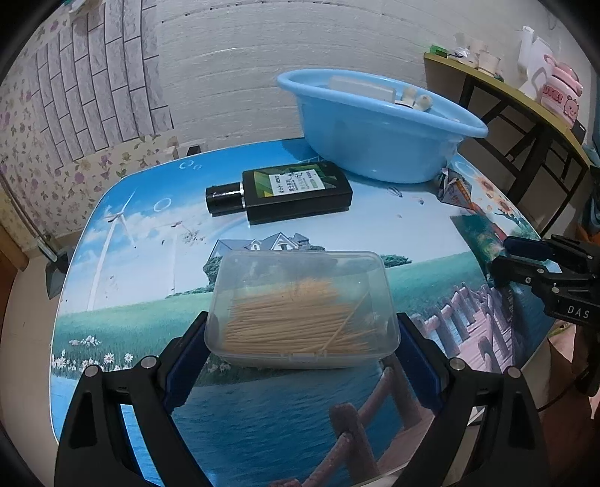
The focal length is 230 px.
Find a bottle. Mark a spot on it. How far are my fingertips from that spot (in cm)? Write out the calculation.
Where the fingertips would meet: at (301, 310), depth ≈ 13.1 cm
Bottle: at (296, 190), depth ≈ 17.8 cm
Ahead = object depth - fingertip depth = 17.8 - 13.1 = 4.7 cm
Right of the fingertips ≈ -0.4 cm
Down from the fingertips ≈ -8.3 cm
Distance = sqrt(ahead^2 + right^2 + down^2) = sqrt(4.7^2 + (-0.4)^2 + (-8.3)^2) = 9.5 cm
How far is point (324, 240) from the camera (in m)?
0.18
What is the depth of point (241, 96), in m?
0.60
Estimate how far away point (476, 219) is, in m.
0.20
